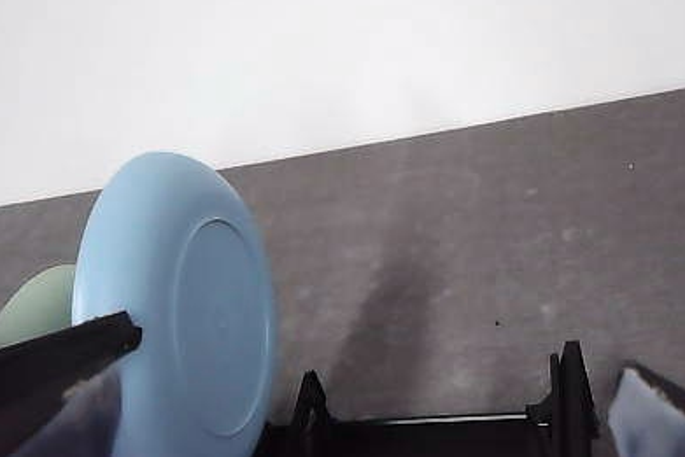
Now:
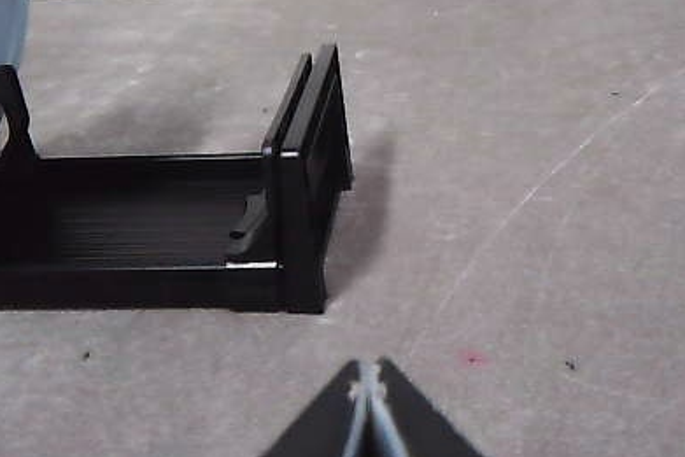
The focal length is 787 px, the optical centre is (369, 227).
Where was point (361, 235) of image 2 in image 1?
out of view
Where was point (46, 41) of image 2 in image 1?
[283, 228]
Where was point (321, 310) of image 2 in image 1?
out of view
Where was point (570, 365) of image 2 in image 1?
out of view
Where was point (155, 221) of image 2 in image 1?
out of view
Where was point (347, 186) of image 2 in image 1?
[596, 434]
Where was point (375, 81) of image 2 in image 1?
[590, 276]
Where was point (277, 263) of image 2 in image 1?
out of view
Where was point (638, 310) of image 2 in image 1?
out of view
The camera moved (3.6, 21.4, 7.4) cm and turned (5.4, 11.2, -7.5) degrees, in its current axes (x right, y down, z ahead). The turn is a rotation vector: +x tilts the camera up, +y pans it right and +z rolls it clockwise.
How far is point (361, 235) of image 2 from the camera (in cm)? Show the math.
In image 1: out of view, so can't triangulate
Estimated depth ≈ 39.0 cm
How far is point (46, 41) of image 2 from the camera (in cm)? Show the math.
In image 1: (283, 228)
Lens distortion: small
Without the rotation = (283, 228) rotated by (-5.4, -11.2, 7.5) degrees = (117, 282)
Disparity in y = 282 - 41 = 241 px
Pixels from centre = 282 - 227 = 55 px
Depth = (focal length × move down - pixels from centre × move ahead) / disparity = (787 × 21.4 - 55 × 7.4) / 241 = (16841.8 - 407) / 241 = 16434.8 / 241 = 68.2 cm
